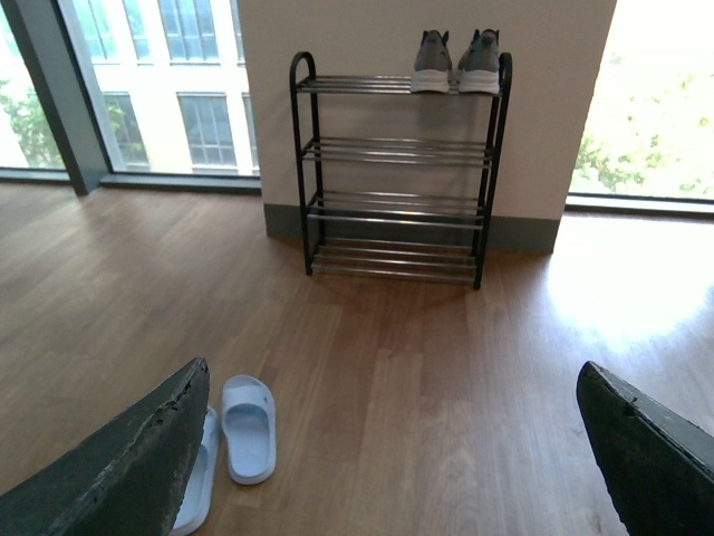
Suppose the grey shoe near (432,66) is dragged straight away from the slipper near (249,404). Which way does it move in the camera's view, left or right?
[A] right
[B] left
[A] right
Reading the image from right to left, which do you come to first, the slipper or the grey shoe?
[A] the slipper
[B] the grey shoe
[B] the grey shoe
